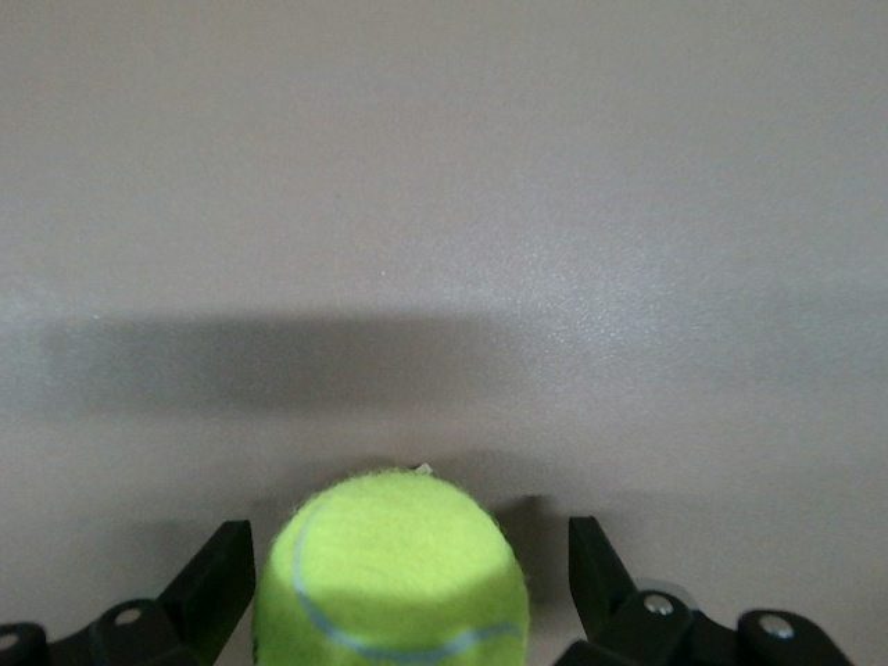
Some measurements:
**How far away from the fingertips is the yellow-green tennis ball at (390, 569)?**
0.045 m

